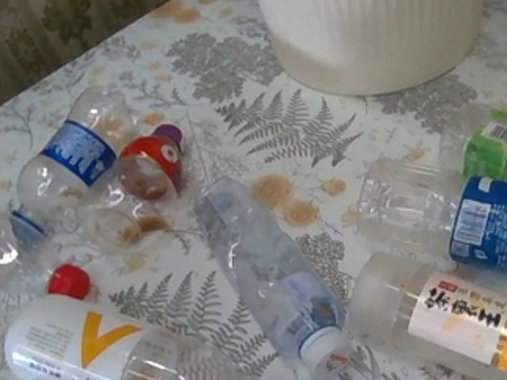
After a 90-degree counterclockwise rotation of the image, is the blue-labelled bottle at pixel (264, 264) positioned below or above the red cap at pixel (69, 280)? above
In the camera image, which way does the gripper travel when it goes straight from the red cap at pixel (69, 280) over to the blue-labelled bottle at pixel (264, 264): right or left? right
